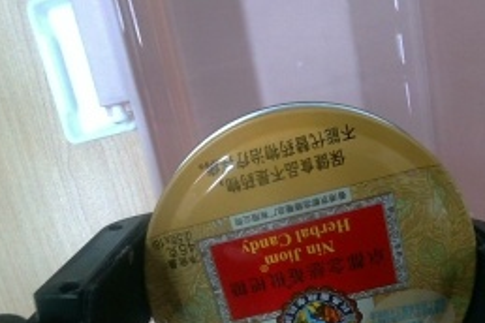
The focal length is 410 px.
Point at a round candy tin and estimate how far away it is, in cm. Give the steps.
Location: (309, 256)
Edges: (147, 259), (474, 259)
Span in pixels = 474 - 147 = 327 px
Real span: about 6.7 cm
Depth = focal length * real span / span in pixels = 410 * 6.7 / 327 = 8.4 cm
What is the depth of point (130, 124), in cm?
12.2
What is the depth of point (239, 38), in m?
0.23
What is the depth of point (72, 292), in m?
0.07
